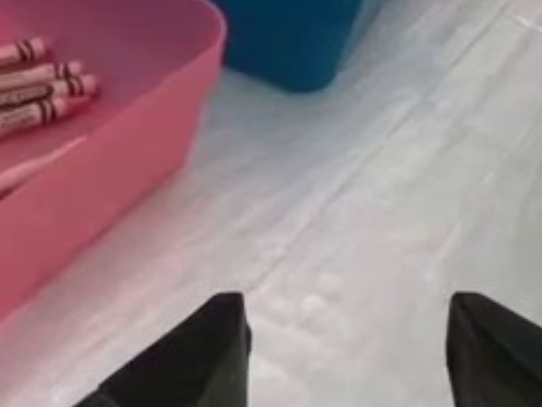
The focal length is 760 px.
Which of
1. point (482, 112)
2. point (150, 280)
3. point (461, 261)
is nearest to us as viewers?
point (150, 280)

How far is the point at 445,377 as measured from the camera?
281mm

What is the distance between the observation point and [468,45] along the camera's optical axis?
413 mm

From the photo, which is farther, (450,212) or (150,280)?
(450,212)

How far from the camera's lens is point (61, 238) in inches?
10.19

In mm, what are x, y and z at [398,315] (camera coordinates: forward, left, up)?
(295, -50, -44)

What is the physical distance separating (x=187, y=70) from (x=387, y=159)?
0.120m

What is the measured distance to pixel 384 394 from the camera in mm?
272

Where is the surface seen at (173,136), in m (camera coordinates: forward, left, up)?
(0.292, 0.038, 0.026)

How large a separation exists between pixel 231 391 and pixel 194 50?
9.31 inches

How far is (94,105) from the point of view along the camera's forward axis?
1.090 feet

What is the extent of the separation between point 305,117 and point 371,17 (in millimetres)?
70

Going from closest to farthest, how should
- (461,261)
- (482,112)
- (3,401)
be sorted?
(3,401), (461,261), (482,112)

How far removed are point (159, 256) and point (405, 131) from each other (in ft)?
0.456

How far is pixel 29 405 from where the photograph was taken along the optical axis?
0.810 ft

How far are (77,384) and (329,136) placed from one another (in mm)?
162

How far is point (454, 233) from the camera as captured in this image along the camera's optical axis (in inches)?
12.86

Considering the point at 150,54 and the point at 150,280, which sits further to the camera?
the point at 150,54

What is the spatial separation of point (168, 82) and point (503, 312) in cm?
18.1

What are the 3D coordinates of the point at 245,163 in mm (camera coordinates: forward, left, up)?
(329, 11, 17)

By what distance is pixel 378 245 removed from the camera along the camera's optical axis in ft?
1.031

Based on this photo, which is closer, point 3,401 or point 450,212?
point 3,401

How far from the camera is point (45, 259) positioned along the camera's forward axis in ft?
0.847
